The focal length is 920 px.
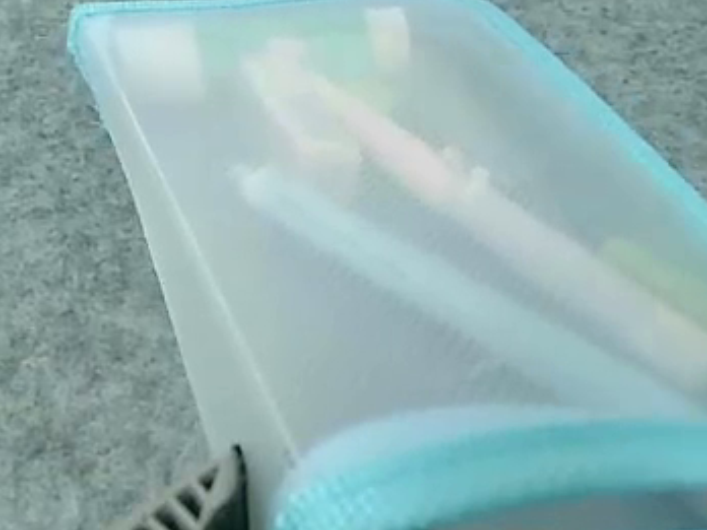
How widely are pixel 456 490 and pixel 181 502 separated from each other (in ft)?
0.113

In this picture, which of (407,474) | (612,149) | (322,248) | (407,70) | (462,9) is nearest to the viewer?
(407,474)

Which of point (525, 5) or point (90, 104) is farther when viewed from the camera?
point (525, 5)

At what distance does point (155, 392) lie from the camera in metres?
0.217

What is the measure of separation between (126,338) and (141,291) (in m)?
0.014

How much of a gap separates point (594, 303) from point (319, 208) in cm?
6.6

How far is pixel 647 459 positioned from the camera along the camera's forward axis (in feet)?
0.388

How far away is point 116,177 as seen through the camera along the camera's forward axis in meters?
0.258

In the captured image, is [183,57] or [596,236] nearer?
[596,236]

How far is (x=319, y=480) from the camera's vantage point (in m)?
0.106

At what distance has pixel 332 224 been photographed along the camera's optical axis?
21.0 cm

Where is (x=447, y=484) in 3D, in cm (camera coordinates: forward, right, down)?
(10.6, 1.1, 2.6)

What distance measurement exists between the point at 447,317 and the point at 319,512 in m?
0.093

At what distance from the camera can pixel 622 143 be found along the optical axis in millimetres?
243

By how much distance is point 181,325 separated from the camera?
0.222m

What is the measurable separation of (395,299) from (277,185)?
4.5 cm

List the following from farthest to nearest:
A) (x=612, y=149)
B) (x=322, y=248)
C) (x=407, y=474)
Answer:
(x=612, y=149)
(x=322, y=248)
(x=407, y=474)

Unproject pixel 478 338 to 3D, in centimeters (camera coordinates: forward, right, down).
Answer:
(18.8, 2.6, 1.5)

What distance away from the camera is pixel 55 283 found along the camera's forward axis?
0.237 meters

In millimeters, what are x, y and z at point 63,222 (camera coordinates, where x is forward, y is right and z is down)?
(249, -78, -11)

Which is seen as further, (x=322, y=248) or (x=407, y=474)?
(x=322, y=248)

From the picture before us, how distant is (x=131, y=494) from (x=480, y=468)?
0.117 m

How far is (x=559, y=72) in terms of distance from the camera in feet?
0.870
